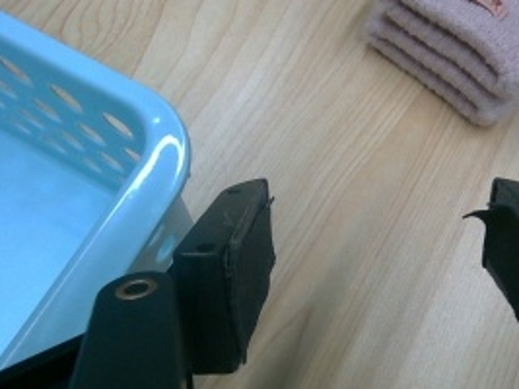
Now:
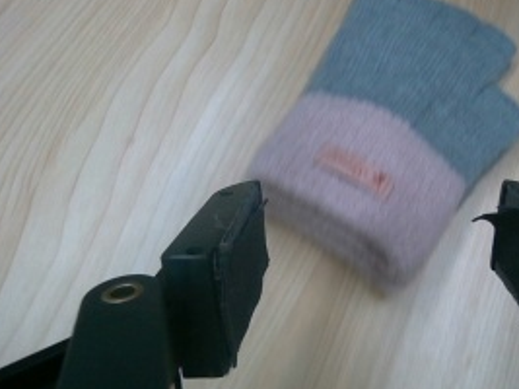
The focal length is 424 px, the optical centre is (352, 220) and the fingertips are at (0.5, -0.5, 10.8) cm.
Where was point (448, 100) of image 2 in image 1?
out of view
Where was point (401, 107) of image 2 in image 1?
out of view
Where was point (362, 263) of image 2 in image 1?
[466, 86]
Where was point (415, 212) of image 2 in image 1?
out of view
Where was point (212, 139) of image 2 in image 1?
out of view
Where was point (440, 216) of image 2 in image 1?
out of view
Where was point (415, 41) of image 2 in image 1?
out of view
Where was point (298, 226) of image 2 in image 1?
[402, 63]
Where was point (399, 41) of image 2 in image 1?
out of view
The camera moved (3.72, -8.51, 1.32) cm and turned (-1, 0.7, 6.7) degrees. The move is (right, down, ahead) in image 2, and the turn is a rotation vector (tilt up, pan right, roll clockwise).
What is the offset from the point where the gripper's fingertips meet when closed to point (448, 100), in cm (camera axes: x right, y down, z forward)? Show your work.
Same point in image 1: out of view, so can't triangulate
Depth ≈ 19.9 cm
Right of the camera = (x − centre x) × depth / focal length = (448 − 352) × 19.9 / 424 = 4.5 cm
Down from the camera = (y − centre y) × depth / focal length = (100 − 220) × 19.9 / 424 = -5.6 cm
Offset = (right, down, depth) − fingertips = (4.5, -5.6, 19.9) − (0.5, -0.5, 10.8) = (4.0, -5.1, 9.1) cm
Would the fingertips close on that exact spot? no
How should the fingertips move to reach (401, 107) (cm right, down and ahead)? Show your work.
Same point in image 1: out of view, so can't triangulate
Depth ≈ 19.2 cm
Right of the camera = (x − centre x) × depth / focal length = (401 − 352) × 19.2 / 424 = 2.2 cm
Down from the camera = (y − centre y) × depth / focal length = (107 − 220) × 19.2 / 424 = -5.1 cm
Offset = (right, down, depth) − fingertips = (2.2, -5.1, 19.2) − (0.5, -0.5, 10.8) = (1.7, -4.6, 8.4) cm
Would the fingertips close on that exact spot? no
